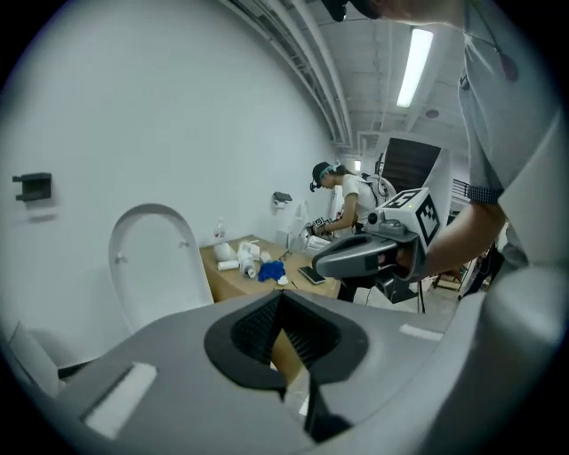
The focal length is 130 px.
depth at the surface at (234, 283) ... 22 inches
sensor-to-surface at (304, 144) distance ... 68 inches
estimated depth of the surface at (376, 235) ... 6 inches
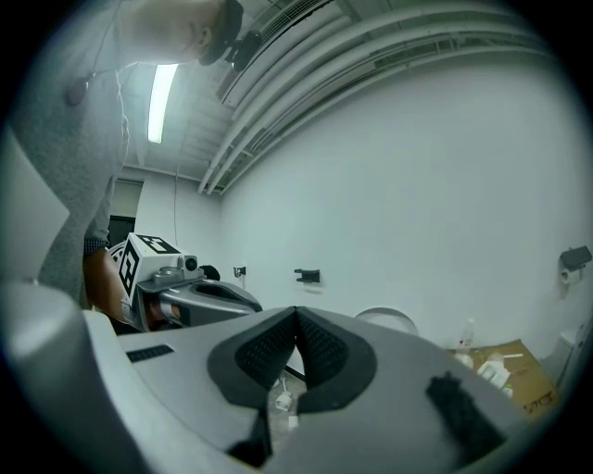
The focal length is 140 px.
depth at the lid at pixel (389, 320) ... 18 inches
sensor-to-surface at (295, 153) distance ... 50 inches
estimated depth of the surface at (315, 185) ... 42 inches
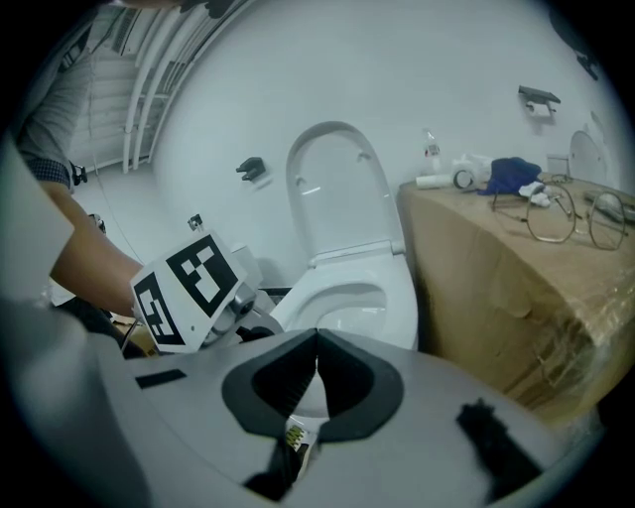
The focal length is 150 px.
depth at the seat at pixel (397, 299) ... 13 inches
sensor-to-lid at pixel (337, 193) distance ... 21 inches
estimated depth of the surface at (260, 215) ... 42 inches
